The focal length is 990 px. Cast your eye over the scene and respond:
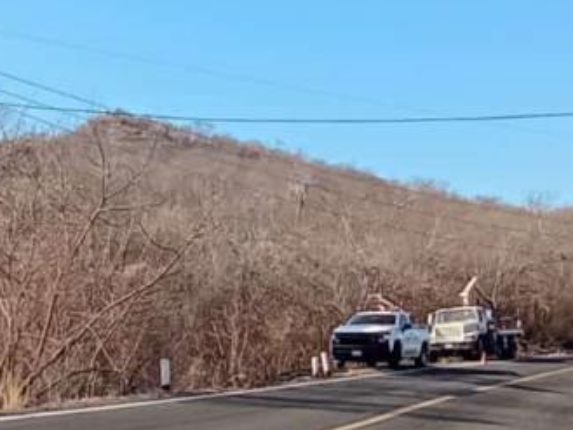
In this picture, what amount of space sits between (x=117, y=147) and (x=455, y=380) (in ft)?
37.5

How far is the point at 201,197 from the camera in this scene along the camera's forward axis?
105 feet

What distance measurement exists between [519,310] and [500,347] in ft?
53.5

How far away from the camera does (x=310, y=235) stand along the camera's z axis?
51.0 meters

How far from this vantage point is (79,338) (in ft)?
71.4

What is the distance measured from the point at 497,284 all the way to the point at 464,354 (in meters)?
20.4

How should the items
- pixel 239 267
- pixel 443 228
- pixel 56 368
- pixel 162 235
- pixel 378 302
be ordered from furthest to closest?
pixel 443 228, pixel 378 302, pixel 239 267, pixel 162 235, pixel 56 368

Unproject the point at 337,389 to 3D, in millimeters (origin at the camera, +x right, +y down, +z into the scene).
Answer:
(1154, 4102, 23461)

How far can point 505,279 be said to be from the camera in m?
64.8

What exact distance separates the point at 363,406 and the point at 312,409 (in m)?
1.58

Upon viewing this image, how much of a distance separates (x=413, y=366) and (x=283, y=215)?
24869mm

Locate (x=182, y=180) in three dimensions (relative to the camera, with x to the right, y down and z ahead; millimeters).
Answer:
(-4357, -1434, 41068)

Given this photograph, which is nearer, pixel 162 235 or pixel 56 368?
pixel 56 368

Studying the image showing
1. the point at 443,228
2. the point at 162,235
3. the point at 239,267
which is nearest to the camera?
the point at 162,235

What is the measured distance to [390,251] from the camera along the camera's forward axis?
5623 cm

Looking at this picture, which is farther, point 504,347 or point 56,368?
point 504,347

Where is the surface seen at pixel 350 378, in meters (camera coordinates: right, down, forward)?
(1.77, 4.62, 28.16)

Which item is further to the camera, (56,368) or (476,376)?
(476,376)

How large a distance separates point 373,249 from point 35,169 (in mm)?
32364

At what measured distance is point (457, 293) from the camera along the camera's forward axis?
58198mm

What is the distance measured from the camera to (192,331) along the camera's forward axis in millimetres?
30339

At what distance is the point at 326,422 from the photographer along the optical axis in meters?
15.4

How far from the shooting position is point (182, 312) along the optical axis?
97.9 ft
